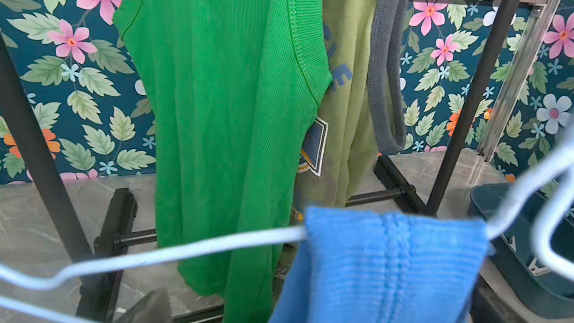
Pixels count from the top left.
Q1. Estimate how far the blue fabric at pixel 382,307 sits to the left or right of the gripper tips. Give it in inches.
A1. Roughly 0.6 inches to the right for the blue fabric at pixel 382,307.

